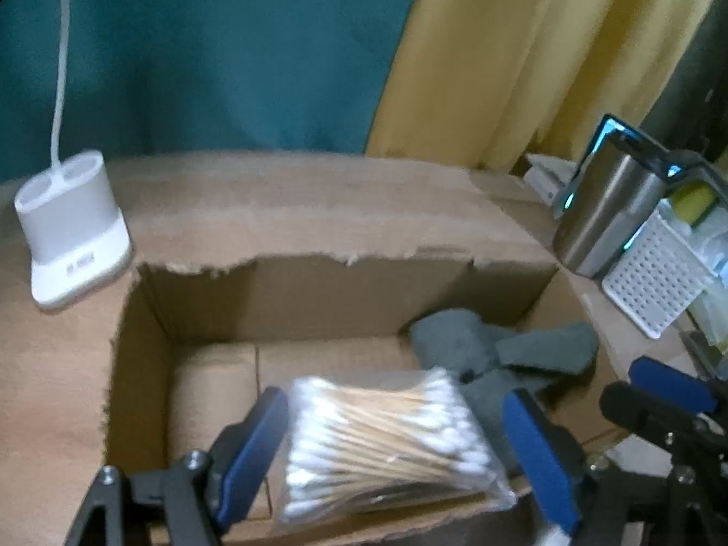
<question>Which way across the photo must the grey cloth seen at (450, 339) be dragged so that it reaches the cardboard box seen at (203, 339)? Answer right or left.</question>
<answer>left</answer>
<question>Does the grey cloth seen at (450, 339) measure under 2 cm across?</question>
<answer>no</answer>
